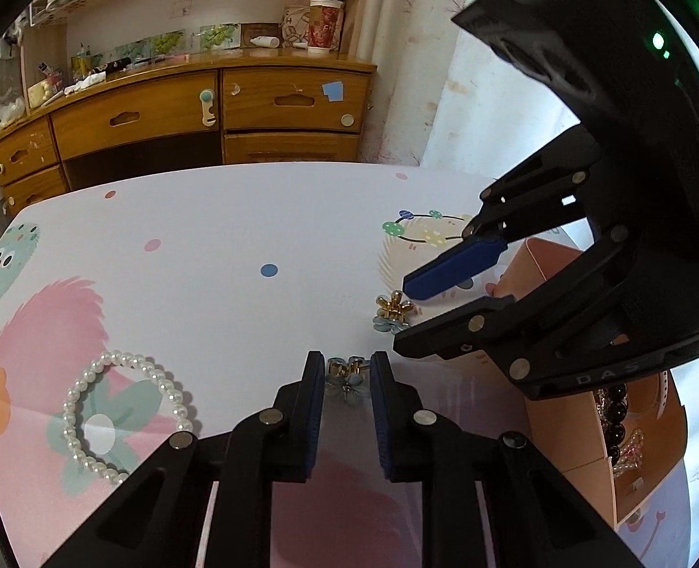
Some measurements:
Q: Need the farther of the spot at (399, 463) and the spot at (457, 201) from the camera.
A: the spot at (457, 201)
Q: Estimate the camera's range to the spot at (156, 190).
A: 21.6 centimeters
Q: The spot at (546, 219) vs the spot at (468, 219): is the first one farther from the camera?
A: nope
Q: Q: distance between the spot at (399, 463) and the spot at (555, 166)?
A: 13.0 centimeters
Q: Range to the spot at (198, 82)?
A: 46.8 centimeters
